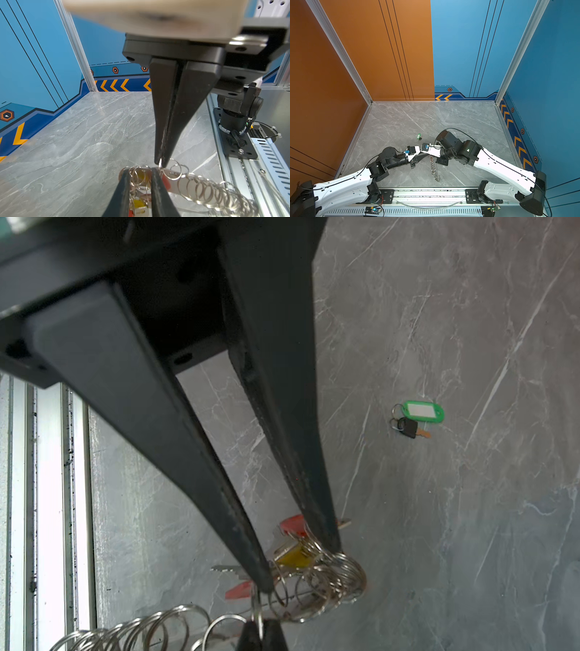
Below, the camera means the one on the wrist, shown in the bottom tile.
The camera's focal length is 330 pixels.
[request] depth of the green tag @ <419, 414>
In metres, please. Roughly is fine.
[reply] Somewhere near 0.37 metres.
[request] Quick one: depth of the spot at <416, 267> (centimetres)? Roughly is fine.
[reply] Close to 44 centimetres.
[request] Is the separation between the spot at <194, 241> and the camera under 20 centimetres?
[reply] yes
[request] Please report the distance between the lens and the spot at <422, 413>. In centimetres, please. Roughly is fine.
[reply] 37 centimetres.
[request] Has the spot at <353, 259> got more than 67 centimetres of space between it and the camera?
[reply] no
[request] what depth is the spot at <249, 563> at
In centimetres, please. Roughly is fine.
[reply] Looks like 8 centimetres.
